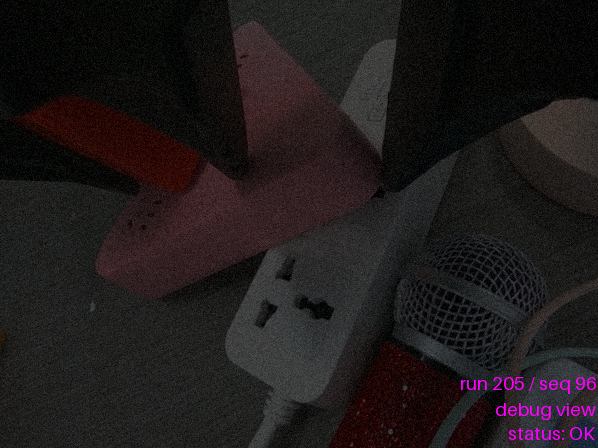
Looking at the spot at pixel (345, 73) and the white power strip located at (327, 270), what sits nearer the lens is the white power strip located at (327, 270).
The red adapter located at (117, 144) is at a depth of 142 millimeters.
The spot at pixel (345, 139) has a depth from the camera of 133 millimeters.
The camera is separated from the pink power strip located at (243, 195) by 145 millimeters.
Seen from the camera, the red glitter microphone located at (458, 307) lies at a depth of 127 millimeters.
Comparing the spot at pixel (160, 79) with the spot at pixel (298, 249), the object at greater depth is the spot at pixel (298, 249).
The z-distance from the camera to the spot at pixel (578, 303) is 154 millimeters.
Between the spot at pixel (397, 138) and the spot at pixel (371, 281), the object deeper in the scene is the spot at pixel (371, 281).
